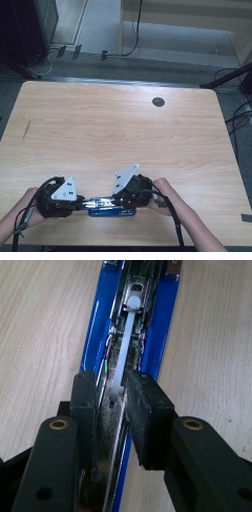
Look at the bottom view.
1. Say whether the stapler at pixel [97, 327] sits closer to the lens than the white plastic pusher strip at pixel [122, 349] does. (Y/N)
N
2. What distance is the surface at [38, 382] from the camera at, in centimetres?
14.3 centimetres
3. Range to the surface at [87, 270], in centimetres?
17.5 centimetres
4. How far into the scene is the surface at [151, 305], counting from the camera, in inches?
5.6 inches
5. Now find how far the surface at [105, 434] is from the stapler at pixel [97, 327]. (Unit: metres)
0.080 metres
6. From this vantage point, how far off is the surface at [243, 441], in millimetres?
149 millimetres
